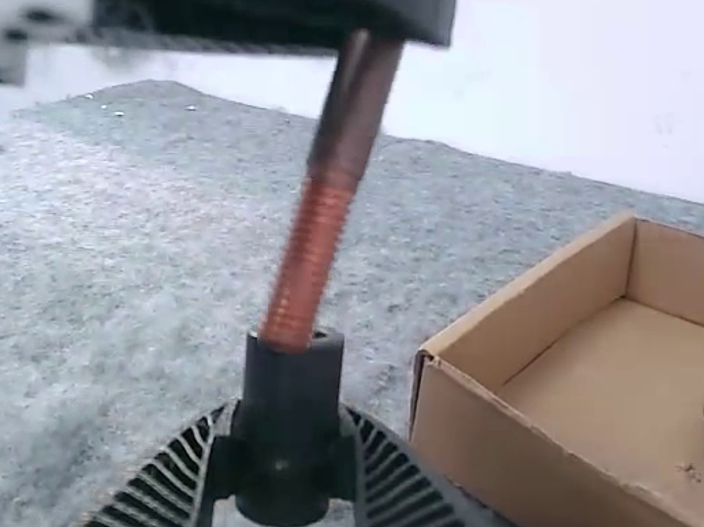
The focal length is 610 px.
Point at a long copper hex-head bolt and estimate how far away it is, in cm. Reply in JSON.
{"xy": [349, 124], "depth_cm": 9.1}
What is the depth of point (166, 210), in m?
0.386
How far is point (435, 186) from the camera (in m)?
0.425
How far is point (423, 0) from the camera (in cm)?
8.3
